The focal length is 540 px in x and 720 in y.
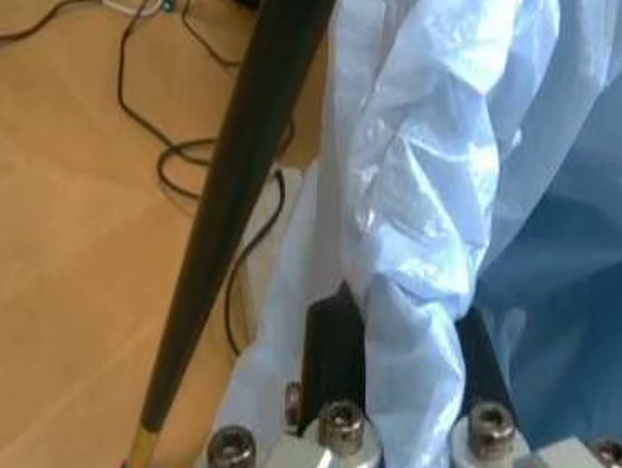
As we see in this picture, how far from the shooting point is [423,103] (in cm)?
10.9

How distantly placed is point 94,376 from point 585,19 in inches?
27.45

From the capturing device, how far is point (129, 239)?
840mm

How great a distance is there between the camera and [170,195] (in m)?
0.908

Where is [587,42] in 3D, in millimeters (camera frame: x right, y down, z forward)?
(75, -38, 144)

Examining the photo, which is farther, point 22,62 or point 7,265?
point 22,62

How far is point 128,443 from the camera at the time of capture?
2.257 feet

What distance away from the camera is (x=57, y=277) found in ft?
2.516

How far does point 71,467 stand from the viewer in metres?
0.650

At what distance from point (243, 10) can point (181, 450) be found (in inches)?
31.61

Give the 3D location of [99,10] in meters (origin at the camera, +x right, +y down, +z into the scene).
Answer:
(-0.397, -0.314, 1.074)

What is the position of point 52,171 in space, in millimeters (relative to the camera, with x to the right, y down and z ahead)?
(-389, -69, 850)

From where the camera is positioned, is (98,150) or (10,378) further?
(98,150)

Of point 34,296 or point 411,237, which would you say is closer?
point 411,237

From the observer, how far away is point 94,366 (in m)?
0.721

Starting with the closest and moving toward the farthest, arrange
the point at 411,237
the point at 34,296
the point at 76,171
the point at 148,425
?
the point at 411,237
the point at 148,425
the point at 34,296
the point at 76,171

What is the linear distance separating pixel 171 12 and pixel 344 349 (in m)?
1.141

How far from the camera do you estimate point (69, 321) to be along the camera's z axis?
74.1 cm

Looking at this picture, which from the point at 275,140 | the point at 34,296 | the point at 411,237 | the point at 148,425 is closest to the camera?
the point at 411,237

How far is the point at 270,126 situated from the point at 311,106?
764 millimetres

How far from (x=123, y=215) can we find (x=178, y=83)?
27.5cm

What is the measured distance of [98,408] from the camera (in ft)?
2.282

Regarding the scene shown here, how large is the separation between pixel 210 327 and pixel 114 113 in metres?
0.352
